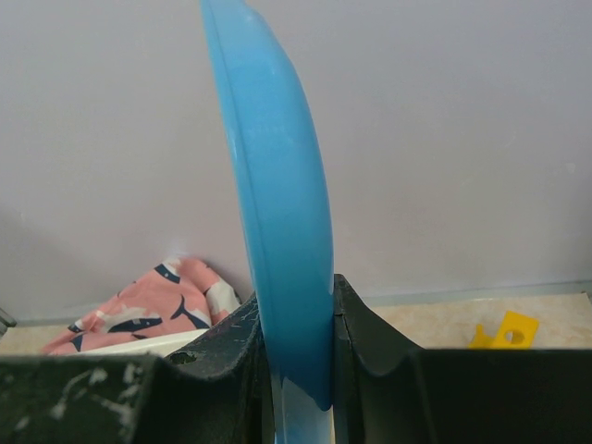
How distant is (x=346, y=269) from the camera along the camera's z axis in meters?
0.664

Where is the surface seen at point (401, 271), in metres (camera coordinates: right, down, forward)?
(0.175, 0.082, 0.649)

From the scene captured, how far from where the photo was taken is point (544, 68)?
16.48 inches

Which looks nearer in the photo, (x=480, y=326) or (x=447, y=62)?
(x=447, y=62)

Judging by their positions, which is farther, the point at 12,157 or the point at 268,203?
the point at 12,157

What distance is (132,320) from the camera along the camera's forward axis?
693 millimetres

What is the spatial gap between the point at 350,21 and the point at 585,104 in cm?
28.7

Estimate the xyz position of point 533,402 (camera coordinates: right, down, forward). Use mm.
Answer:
(19, 14, 30)

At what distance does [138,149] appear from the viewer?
22.24 inches

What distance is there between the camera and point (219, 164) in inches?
22.15

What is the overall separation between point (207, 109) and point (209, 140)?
4.4 cm

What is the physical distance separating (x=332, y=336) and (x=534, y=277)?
658 mm

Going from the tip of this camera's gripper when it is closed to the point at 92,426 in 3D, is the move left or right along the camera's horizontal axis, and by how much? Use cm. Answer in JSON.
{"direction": "left", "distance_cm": 2.0}

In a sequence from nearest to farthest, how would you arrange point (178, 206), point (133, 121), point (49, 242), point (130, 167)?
point (133, 121) < point (130, 167) < point (178, 206) < point (49, 242)

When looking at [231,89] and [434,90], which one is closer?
[231,89]

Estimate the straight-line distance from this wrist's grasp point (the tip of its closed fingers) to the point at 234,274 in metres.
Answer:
0.577

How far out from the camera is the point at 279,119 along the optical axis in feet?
0.287

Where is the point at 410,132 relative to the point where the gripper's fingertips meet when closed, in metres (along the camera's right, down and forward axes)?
(0.137, -0.132, 0.341)

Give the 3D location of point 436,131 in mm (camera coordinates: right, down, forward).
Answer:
(173, -111, 484)

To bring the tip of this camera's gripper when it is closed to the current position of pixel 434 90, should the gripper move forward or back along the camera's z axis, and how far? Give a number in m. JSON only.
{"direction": "forward", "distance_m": 0.302}

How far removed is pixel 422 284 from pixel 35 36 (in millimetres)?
635

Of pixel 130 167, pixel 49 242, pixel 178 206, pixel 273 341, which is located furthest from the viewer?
pixel 49 242

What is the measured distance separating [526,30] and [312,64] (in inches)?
8.97

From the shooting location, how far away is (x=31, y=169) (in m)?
0.614

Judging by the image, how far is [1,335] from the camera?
0.894 metres

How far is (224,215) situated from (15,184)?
0.328 meters

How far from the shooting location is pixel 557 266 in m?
0.600
